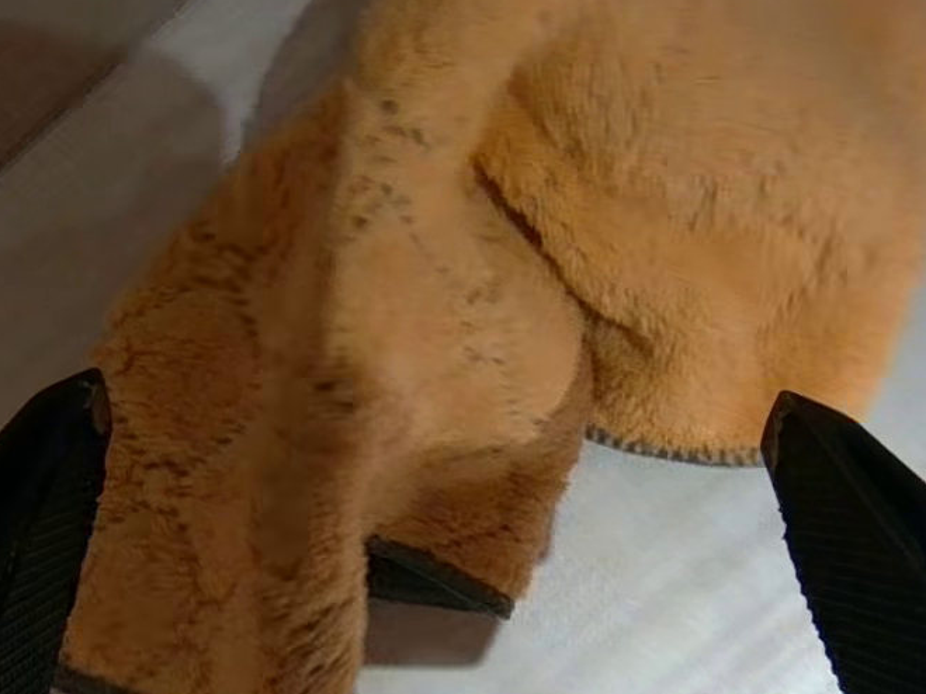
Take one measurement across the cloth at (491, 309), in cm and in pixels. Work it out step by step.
Physical size ≈ 10.7 cm
Opposite edges: (259, 137), (697, 462)
Apparent size = √((697 − 259)² + (462 − 137)²) = 545 px
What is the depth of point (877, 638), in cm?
9.6
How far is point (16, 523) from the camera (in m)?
0.088
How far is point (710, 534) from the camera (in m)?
0.194
